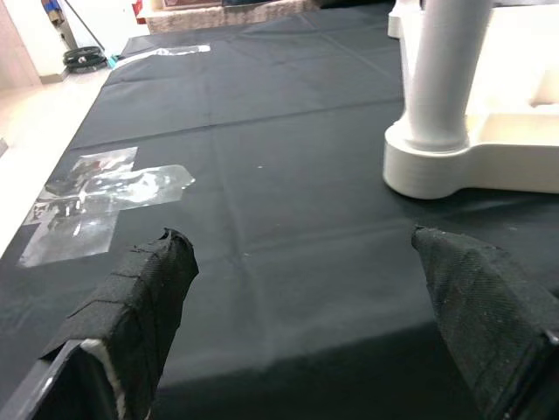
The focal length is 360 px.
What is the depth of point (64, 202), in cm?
28.1
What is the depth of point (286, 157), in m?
0.308
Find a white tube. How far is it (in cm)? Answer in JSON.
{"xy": [455, 24], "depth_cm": 17.6}
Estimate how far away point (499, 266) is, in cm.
7.3
